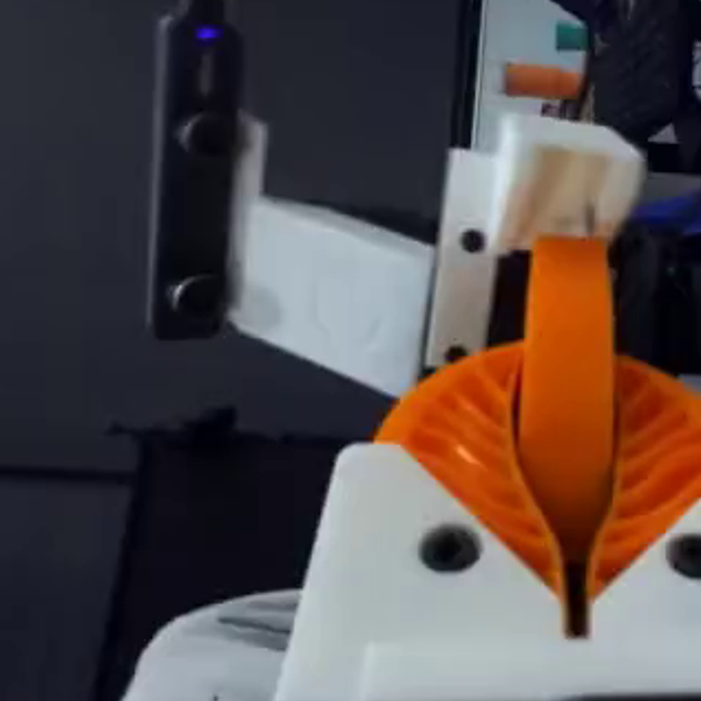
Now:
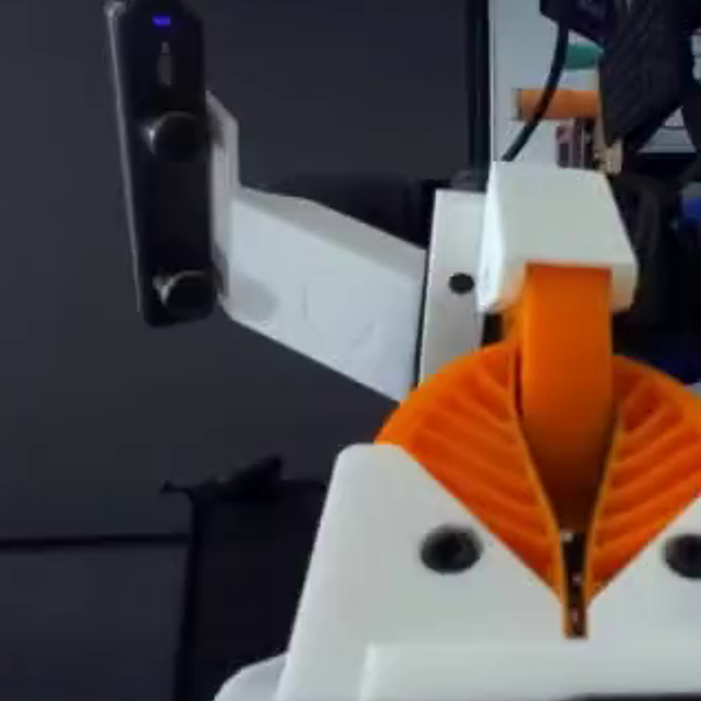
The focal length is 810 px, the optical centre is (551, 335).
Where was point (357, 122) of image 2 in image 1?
[339, 74]
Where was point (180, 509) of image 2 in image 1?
[126, 450]
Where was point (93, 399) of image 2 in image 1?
[44, 330]
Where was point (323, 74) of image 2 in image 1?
[309, 20]
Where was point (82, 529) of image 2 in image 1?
[23, 461]
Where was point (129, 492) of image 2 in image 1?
[74, 427]
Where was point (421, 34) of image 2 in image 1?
out of view
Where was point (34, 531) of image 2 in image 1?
out of view
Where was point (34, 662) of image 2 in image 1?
out of view
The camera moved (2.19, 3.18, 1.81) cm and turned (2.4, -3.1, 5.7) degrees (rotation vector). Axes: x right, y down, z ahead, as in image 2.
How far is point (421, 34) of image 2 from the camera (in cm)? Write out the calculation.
Match in image 1: out of view, so can't triangulate
Estimated depth: about 272.7 cm
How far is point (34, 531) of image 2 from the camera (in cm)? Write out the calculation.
Match in image 1: out of view, so can't triangulate
Estimated depth: about 217.8 cm
